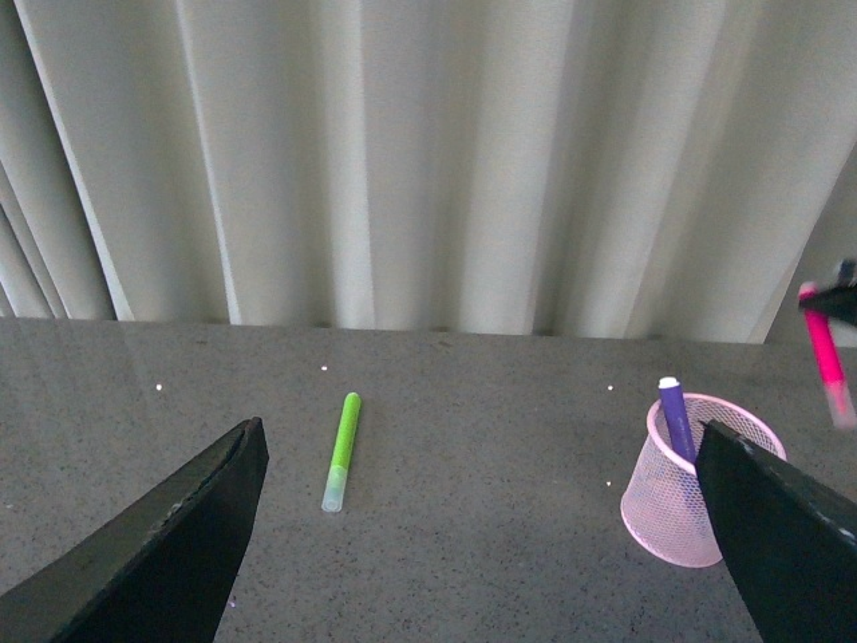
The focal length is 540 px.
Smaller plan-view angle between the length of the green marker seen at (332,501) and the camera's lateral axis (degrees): 88
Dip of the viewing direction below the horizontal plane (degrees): 31
